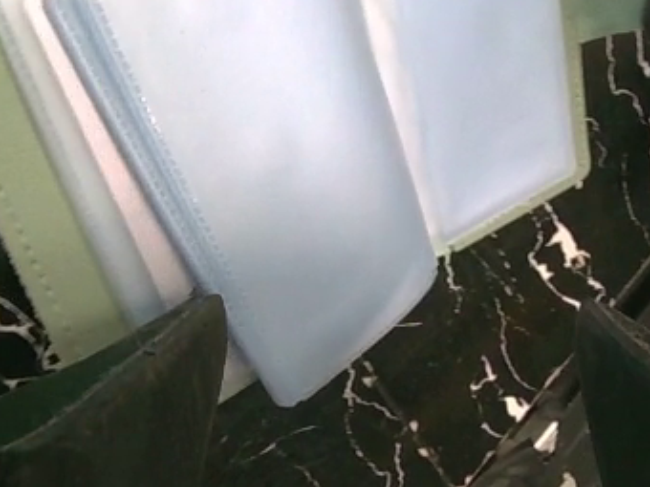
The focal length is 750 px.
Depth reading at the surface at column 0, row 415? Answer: 9.1 cm.
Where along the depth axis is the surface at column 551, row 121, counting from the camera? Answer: 20.9 cm.
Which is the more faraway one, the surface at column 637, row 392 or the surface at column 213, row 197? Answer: The surface at column 213, row 197.
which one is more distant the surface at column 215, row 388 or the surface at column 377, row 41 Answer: The surface at column 377, row 41.
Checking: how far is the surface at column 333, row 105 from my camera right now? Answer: 16.3 cm.
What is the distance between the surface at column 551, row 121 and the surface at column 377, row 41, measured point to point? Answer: 6.8 cm.
